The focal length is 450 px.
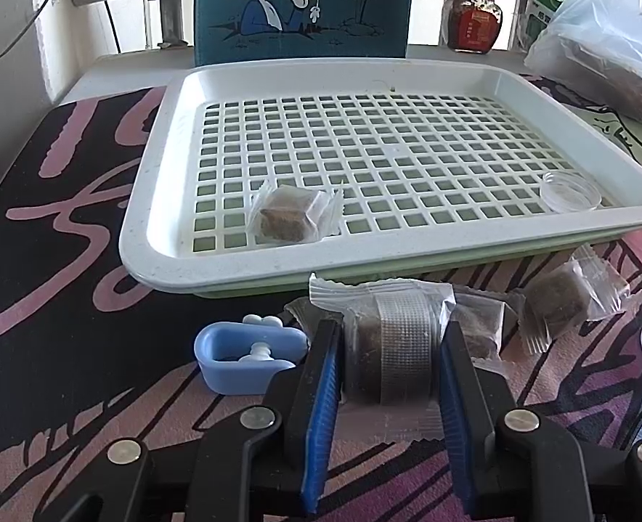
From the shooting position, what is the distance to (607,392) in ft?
0.528

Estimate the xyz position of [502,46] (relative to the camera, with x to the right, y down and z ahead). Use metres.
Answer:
(0.275, -0.331, 0.590)

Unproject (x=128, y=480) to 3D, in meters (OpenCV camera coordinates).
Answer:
(-0.034, 0.038, 0.065)

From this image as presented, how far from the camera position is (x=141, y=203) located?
0.197 m

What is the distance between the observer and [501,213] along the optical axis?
0.780ft

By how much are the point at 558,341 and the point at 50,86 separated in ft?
1.704

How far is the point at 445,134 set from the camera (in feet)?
1.023

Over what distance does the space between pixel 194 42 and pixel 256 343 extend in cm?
39.6

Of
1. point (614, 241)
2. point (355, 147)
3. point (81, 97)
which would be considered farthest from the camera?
point (81, 97)

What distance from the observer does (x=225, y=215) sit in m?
0.232

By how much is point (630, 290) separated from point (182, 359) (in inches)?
9.14

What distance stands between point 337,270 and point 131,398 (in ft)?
0.323

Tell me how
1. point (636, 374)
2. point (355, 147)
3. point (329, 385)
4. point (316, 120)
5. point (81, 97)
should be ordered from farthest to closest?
point (81, 97)
point (316, 120)
point (355, 147)
point (636, 374)
point (329, 385)

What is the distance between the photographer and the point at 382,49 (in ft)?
1.588

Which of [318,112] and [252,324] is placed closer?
[252,324]

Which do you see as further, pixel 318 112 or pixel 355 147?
pixel 318 112

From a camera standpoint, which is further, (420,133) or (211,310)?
(420,133)

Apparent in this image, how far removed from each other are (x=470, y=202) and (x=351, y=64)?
0.186m

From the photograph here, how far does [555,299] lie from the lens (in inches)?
7.00

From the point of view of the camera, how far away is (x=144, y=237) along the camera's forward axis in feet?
0.589

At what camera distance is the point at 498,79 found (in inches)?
14.85

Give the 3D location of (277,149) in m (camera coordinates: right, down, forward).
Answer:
(-0.030, -0.073, 0.287)

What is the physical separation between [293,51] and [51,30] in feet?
0.952
